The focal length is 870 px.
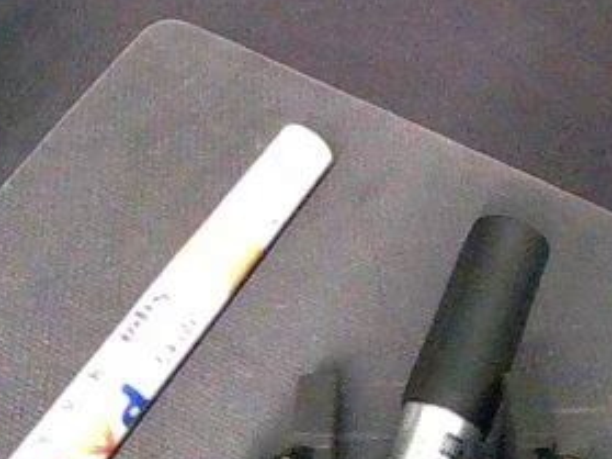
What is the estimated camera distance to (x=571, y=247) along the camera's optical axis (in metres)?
0.206

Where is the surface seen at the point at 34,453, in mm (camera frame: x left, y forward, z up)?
(52, 176, -42)

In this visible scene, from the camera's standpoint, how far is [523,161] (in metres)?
0.218

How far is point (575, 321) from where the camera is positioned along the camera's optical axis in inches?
7.77

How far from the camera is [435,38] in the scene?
23.7cm

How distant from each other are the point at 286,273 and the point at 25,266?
0.200 feet

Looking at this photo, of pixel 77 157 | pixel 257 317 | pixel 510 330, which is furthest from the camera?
pixel 77 157

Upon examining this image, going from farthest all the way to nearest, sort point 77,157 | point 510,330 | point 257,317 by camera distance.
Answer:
1. point 77,157
2. point 257,317
3. point 510,330

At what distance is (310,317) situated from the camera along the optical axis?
0.201 m

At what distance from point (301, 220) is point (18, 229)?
0.068 meters

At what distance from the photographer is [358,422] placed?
190 millimetres

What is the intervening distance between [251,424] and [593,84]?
0.126 m

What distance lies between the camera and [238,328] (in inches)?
7.89

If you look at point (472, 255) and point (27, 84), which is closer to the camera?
point (472, 255)

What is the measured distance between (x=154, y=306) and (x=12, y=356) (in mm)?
37

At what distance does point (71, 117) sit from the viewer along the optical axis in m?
0.229

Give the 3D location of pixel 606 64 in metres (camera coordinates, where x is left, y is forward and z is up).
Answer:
(-0.083, 0.230, 0.046)

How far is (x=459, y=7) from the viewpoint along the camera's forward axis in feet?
0.794

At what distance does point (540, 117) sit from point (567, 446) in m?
0.085

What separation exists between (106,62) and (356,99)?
7.0 centimetres

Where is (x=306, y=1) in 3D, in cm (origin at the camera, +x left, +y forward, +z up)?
(0.0, 24.6, 6.6)

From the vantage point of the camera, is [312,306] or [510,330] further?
[312,306]
